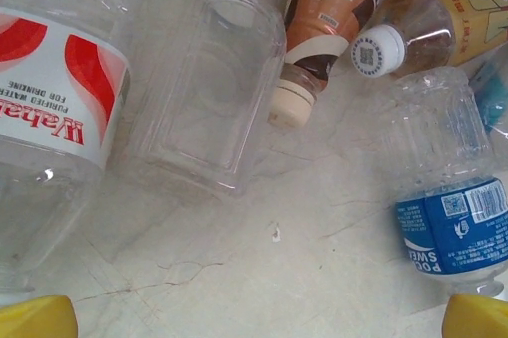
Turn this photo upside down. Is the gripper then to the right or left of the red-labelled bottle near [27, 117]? left
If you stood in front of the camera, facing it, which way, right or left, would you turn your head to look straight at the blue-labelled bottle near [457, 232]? left
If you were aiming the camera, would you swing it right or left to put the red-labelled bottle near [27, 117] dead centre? left
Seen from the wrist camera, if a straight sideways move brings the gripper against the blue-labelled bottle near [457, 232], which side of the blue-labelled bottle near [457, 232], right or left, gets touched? left
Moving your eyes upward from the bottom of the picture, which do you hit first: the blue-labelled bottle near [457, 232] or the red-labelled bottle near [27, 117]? the blue-labelled bottle
